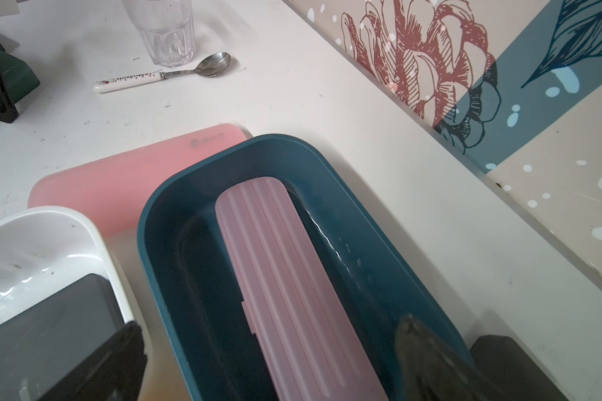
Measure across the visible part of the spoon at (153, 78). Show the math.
Physical size ≈ 17.4 cm
Edges: (97, 92), (230, 61)
Apparent size = √((230 − 97)² + (92 − 61)²) = 137 px
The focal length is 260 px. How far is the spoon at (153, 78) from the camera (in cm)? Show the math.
Depth = focal length × physical size / apparent size = 260 × 17.4 / 137 = 33.0 cm
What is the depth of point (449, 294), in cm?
25.7
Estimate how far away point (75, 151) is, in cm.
29.6
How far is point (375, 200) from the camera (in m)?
0.298
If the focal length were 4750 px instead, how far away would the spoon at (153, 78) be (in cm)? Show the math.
Depth = focal length × physical size / apparent size = 4750 × 17.4 / 137 = 603.3 cm
